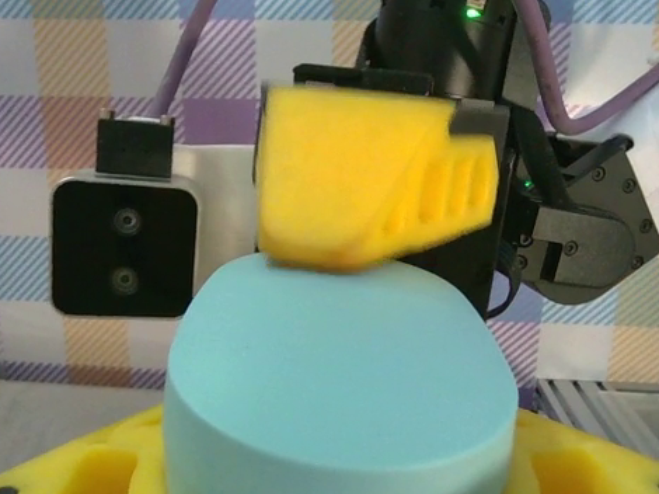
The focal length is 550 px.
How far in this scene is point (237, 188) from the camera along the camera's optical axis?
0.569 ft

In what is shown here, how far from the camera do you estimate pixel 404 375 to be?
0.064 meters

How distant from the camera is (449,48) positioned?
0.207m

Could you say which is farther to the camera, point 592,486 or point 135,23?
point 135,23

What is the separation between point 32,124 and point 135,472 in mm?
706

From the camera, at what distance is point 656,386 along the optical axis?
2.243 feet

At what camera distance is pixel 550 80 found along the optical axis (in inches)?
8.88

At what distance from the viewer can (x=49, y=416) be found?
60.5 cm

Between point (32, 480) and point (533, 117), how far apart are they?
0.220 meters

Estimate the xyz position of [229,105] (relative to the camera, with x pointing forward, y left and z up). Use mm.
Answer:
(641, 118, 166)

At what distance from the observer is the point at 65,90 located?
0.648 m

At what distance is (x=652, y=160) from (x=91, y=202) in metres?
0.230

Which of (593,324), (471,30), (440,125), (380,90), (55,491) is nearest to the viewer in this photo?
(55,491)

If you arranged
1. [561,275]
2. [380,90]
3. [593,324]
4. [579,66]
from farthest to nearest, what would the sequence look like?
[593,324]
[579,66]
[561,275]
[380,90]

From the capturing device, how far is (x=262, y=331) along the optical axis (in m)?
0.068

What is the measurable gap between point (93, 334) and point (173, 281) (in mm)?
640

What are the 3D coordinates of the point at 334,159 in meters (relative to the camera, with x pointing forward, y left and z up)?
(0.087, -0.001, 0.014)

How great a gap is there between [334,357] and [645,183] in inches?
9.06

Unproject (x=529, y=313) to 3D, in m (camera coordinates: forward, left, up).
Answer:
(0.678, -0.245, -0.081)

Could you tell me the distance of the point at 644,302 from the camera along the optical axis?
66.4cm

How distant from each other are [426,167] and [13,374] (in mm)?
825

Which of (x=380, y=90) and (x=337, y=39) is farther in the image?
(x=337, y=39)

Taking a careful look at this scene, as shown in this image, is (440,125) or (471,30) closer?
(440,125)
